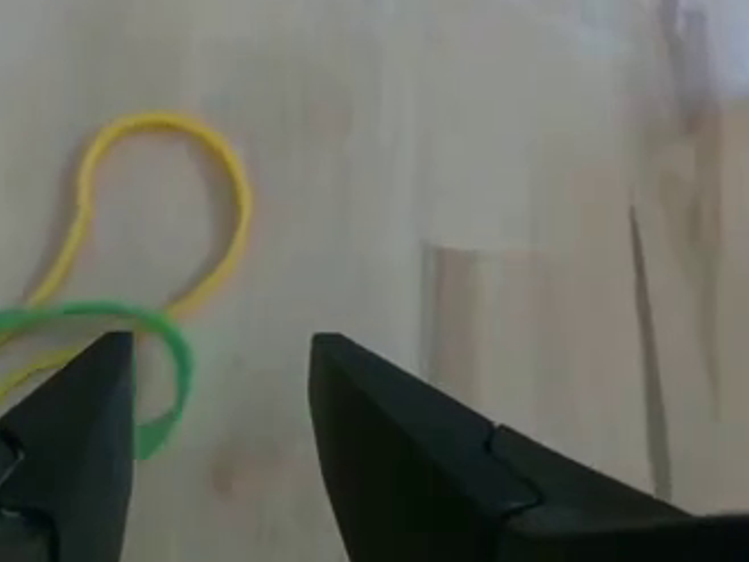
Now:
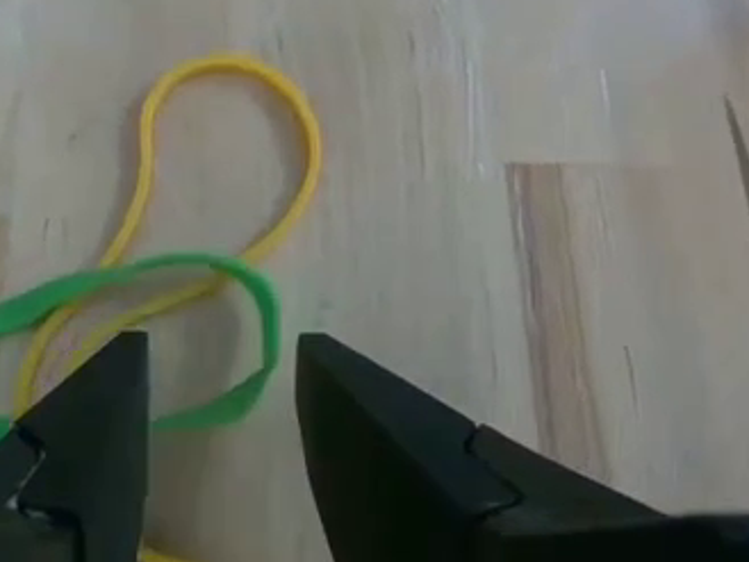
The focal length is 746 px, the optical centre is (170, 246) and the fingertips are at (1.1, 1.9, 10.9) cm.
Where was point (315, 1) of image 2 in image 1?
[261, 68]
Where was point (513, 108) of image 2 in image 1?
[436, 191]
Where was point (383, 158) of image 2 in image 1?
[309, 228]
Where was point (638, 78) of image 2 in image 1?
[553, 175]
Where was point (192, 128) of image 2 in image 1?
[129, 181]
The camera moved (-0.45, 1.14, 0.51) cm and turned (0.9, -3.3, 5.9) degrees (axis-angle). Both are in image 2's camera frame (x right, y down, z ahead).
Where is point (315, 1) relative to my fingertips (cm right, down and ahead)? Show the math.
Match in image 1: (261, 68)
Lens distortion: small
With the camera's turn undone = (261, 68) rotated by (-0.9, 3.3, -5.9) degrees = (286, 68)
Disparity in y = 68 − 1 = 67 px
Pixels from centre = 68 − 246 = -178 px
Depth = (focal length × move down − pixels from centre × move ahead) / disparity = (746 × 1.14 − (-178) × 0.51) / 67 = (850.44 − (-90.78)) / 67 = 941.22 / 67 = 14.0 cm
Right of the camera = (x − centre x) × depth / focal length = (315 − 170) × 14.0 / 746 = 2.7 cm
Down from the camera = (y − centre y) × depth / focal length = (1 − 246) × 14.0 / 746 = -4.6 cm
From the fingertips = (right, down, depth) − fingertips = (2.7, -4.6, 14.0) − (1.1, 1.9, 10.9) = (1.6, -6.5, 3.1) cm
If I closed now, would that point be between the fingertips? no
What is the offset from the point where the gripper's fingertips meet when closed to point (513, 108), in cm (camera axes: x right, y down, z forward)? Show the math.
Match in image 1: (436, 191)
Lens distortion: small
With the camera's turn undone = (436, 191) rotated by (-0.9, 3.3, -5.9) degrees = (478, 172)
Disparity in y = 172 − 108 = 64 px
Pixels from centre = 172 − 246 = -74 px
Depth = (focal length × move down − pixels from centre × move ahead) / disparity = (746 × 1.14 − (-74) × 0.51) / 64 = (850.44 − (-37.74)) / 64 = 888.18 / 64 = 13.9 cm
Right of the camera = (x − centre x) × depth / focal length = (513 − 170) × 13.9 / 746 = 6.4 cm
Down from the camera = (y − centre y) × depth / focal length = (108 − 246) × 13.9 / 746 = -2.6 cm
From the fingertips = (right, down, depth) − fingertips = (6.4, -2.6, 13.9) − (1.1, 1.9, 10.9) = (5.3, -4.5, 3.0) cm
If I closed now, would that point be between the fingertips? no
